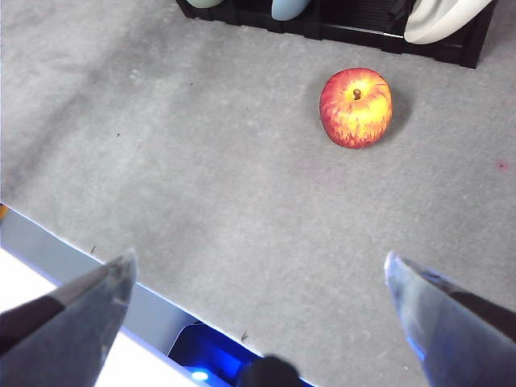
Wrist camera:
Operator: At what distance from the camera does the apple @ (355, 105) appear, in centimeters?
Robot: About 34 cm.
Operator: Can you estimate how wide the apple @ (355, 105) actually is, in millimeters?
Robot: About 67 mm.
